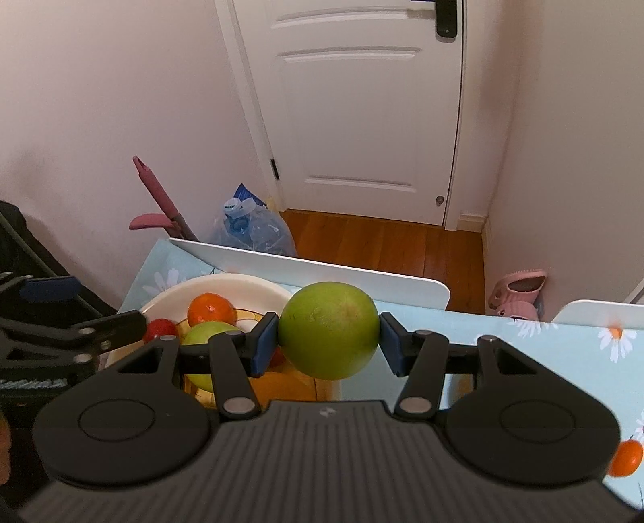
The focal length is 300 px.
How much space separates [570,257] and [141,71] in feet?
3.649

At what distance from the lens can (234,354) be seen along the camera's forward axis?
8.2cm

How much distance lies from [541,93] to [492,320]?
71.2cm

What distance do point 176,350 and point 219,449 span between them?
1.84 inches

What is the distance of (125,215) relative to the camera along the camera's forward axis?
2.232 feet

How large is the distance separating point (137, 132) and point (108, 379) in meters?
0.836

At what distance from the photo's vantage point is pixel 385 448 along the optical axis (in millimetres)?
44

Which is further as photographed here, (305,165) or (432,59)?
(305,165)

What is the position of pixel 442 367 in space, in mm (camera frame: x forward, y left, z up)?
(73, -32, -33)

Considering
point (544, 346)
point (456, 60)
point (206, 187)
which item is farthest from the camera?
point (206, 187)

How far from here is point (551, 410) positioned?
44mm

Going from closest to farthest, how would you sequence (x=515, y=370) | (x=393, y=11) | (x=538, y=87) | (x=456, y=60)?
1. (x=515, y=370)
2. (x=538, y=87)
3. (x=393, y=11)
4. (x=456, y=60)

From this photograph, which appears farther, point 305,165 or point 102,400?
point 305,165

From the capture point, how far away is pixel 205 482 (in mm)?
34

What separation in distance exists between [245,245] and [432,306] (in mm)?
686

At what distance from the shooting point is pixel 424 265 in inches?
47.16

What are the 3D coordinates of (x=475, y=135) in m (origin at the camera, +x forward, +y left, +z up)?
(0.932, -0.536, 0.401)

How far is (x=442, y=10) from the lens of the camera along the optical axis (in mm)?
630

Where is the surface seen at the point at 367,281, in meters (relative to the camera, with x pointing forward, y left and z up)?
(0.235, -0.033, -0.027)

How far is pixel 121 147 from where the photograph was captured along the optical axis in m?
0.621

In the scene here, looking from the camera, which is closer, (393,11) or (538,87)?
(538,87)

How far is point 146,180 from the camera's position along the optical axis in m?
0.369

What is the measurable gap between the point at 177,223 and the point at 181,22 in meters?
0.737
